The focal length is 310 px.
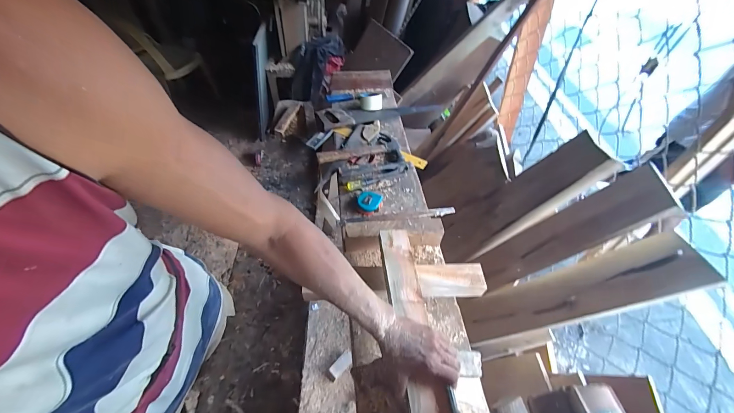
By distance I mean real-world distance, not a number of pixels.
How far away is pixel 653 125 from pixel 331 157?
95.9 cm

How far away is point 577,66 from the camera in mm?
1182

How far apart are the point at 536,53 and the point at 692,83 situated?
2.526 ft

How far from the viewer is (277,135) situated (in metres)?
1.197

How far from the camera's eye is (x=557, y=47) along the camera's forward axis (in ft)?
4.302

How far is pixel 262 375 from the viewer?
0.697 metres

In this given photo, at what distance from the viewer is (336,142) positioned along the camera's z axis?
111.4 centimetres

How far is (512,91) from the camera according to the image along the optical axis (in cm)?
157.6

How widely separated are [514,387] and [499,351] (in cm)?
12.2

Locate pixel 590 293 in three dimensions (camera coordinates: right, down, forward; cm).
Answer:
(65.2, 25.4, 92.0)

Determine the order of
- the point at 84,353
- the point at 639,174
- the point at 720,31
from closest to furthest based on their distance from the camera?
the point at 84,353 → the point at 720,31 → the point at 639,174

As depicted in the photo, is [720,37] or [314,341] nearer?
[720,37]

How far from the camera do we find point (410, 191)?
3.190 feet

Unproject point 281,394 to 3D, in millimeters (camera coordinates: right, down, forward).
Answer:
(-182, 403, 673)

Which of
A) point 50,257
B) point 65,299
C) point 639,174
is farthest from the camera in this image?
point 639,174

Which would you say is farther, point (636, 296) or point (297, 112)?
point (297, 112)

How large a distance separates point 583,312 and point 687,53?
2.402 feet

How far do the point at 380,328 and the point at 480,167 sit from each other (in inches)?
43.33

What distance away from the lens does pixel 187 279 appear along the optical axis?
1.734 feet

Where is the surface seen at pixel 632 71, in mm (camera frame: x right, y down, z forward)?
(830, -421, 985)

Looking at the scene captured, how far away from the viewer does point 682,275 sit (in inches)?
30.73

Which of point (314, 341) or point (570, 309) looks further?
point (314, 341)

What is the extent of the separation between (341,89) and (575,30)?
0.972 m
